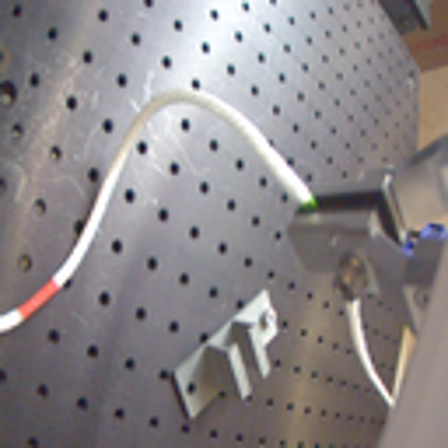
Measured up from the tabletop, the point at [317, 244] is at 5.1 inches.
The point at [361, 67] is 0.0 inches above the tabletop.
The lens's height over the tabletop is 8.3 inches.
